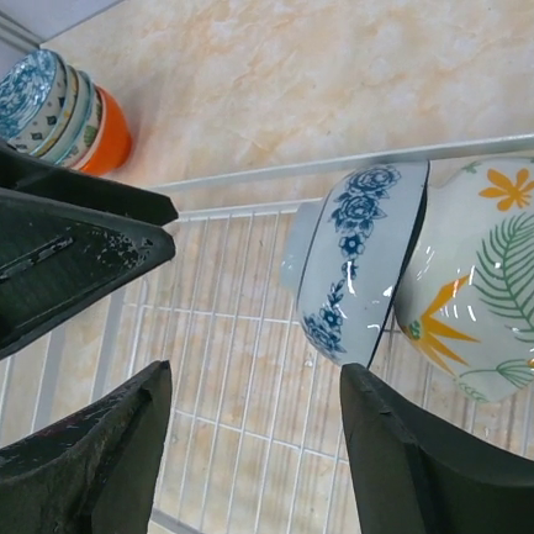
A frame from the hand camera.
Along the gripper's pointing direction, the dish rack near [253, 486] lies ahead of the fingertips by 5.8 centimeters.
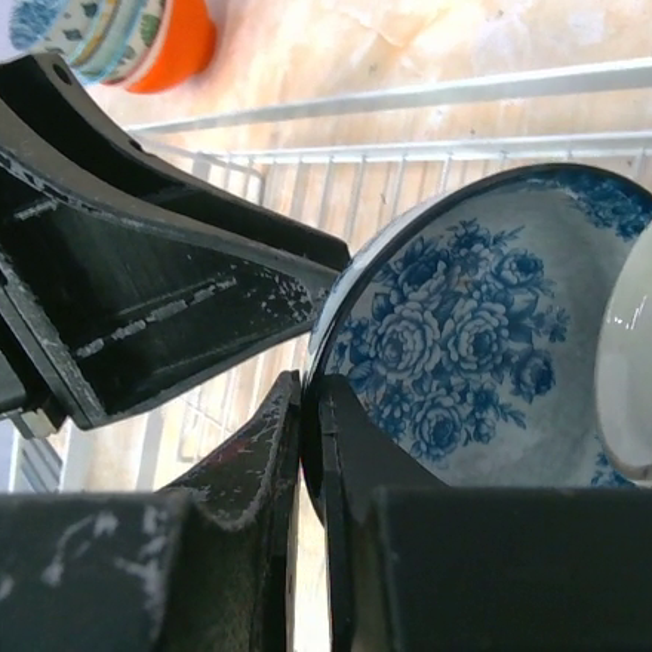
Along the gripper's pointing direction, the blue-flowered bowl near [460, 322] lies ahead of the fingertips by 1.7 centimeters.
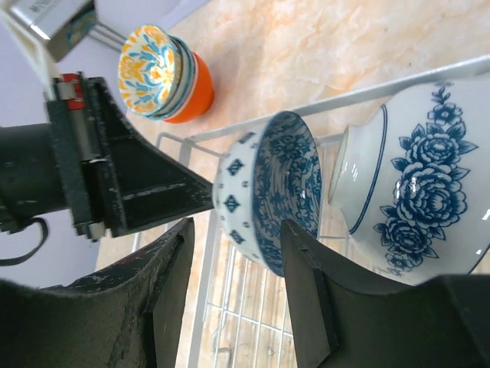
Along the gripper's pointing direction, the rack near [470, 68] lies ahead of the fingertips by 4.6 centimeters.
